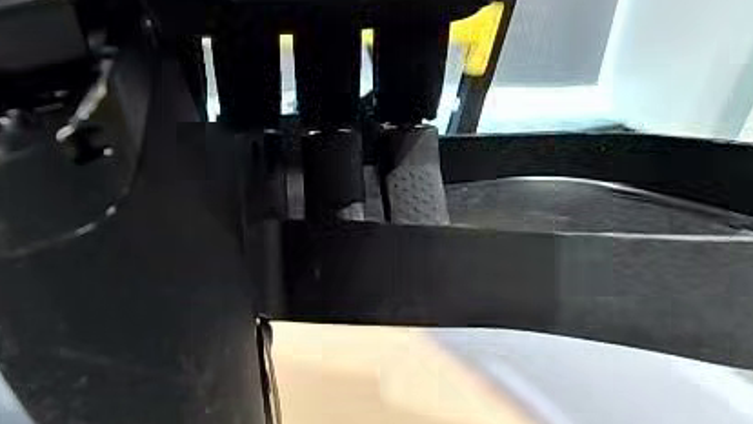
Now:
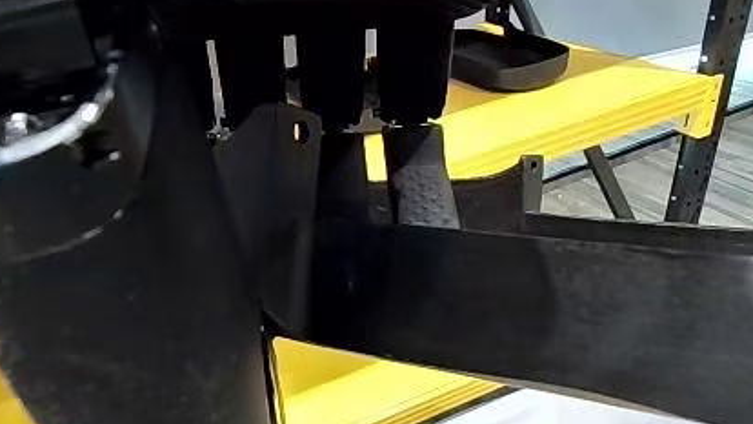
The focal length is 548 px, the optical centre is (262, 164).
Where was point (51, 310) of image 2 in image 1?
on the gripper
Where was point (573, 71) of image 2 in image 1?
out of view
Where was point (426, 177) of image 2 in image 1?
moved
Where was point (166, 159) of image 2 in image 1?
on the gripper
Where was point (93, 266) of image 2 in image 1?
on the gripper
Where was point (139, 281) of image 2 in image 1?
on the gripper
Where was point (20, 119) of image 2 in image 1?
moved
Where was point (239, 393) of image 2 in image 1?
on the gripper
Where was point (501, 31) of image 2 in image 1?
out of view
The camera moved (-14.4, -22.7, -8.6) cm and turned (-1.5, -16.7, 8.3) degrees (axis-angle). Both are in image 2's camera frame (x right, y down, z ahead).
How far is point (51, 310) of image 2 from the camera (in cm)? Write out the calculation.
In image 1: it moves with the camera, so can't triangulate
Depth: about 6.4 cm
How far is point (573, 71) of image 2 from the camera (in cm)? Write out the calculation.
In image 1: out of view, so can't triangulate
Depth: about 74.2 cm
